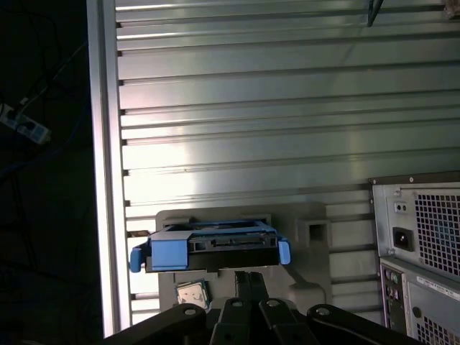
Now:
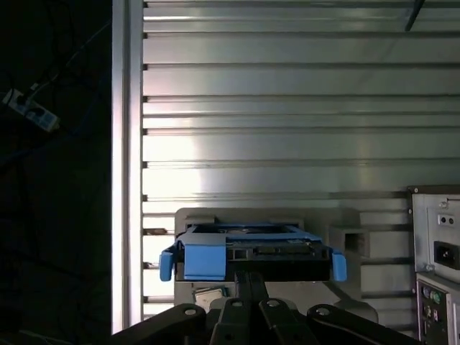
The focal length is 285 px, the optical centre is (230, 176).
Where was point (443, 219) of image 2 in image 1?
[398, 207]
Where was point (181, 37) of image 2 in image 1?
[153, 53]
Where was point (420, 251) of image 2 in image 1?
[383, 238]
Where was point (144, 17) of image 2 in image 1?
[118, 37]
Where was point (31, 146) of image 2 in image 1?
[24, 160]
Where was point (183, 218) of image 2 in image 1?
[162, 219]
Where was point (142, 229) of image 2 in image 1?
[126, 232]
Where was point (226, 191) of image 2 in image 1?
[203, 192]
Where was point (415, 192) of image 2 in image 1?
[374, 183]
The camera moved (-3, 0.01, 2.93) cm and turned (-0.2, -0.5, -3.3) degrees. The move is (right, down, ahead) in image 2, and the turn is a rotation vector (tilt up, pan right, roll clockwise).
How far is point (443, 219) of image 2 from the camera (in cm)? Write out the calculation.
In image 1: (398, 207)
Lens distortion: small
Corrected for the turn = (398, 207) rotated by (0.2, 0.5, 3.3) degrees = (399, 216)
Disparity in x = 399 - 443 = -44 px
Pixels from centre = 399 - 230 = 169 px
Depth = (focal length * move right - pixels from centre * move ahead) / disparity = (285 * (-3) - 169 * 2.93) / (-44) = (-855 - 495.17) / (-44) = -1350.17 / (-44) = 30.7 cm
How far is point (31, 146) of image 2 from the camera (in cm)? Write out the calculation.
In image 1: (24, 160)
Lens distortion: small
Corrected for the turn = (24, 160) rotated by (0.2, 0.5, 3.3) degrees = (29, 147)
Disparity in x = 29 - 31 = -2 px, too small to triangulate
Depth: about 111.3 cm
